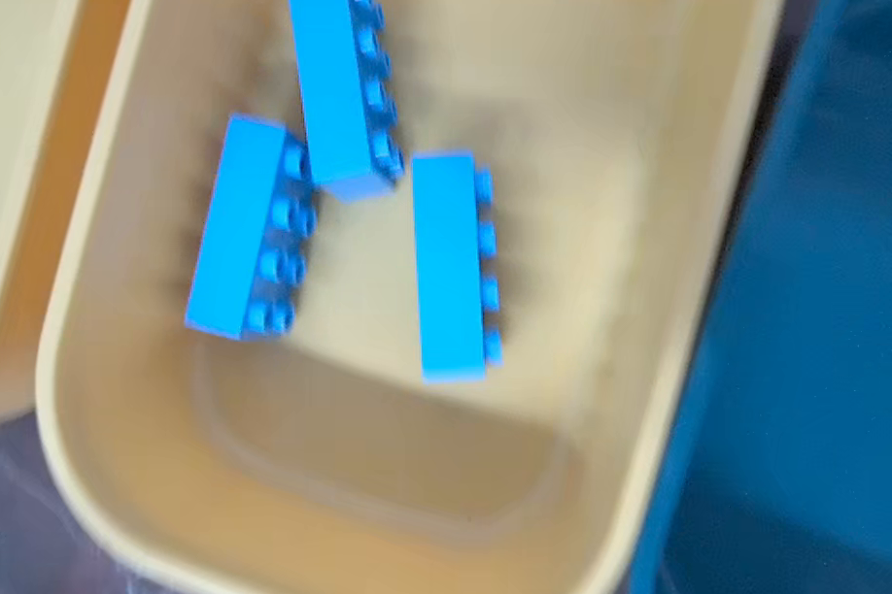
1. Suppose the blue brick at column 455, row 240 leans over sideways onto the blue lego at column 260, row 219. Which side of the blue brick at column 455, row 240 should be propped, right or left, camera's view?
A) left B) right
A)
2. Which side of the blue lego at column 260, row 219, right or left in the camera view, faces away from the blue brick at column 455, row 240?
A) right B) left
B)
